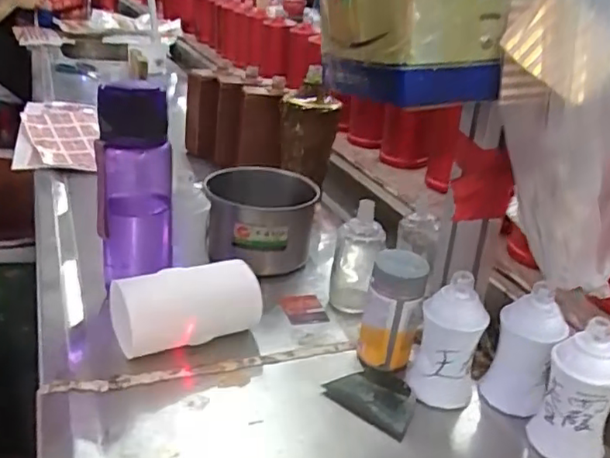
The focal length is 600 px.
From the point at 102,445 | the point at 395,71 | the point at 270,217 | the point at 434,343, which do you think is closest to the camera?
the point at 395,71

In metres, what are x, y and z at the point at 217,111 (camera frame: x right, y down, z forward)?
(-0.156, -0.209, 1.076)

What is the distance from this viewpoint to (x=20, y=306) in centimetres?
156.3

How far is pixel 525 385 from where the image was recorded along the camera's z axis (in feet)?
1.711

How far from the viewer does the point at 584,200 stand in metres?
0.425

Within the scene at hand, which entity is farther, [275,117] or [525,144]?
[275,117]

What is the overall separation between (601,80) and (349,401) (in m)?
0.324

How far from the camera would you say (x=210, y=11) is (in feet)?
7.011

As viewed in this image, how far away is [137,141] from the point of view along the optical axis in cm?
55.6

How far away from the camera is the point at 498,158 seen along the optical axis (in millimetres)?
529

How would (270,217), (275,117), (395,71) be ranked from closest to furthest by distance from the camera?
(395,71) → (270,217) → (275,117)

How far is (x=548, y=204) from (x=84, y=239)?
728 millimetres

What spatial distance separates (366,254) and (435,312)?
144 mm

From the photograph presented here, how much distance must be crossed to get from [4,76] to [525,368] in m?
2.368

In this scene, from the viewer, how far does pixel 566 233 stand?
1.430ft

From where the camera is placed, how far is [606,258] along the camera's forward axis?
42.1 centimetres

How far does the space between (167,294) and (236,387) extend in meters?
0.109

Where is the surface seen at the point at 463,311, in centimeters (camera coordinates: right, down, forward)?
(13.6, 7.1, 51.3)

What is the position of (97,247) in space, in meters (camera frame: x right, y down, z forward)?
(-0.324, 0.029, 0.946)

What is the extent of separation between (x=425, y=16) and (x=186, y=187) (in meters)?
0.347

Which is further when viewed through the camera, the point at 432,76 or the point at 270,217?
the point at 270,217

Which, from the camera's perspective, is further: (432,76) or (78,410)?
(78,410)

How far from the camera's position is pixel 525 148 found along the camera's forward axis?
486 mm
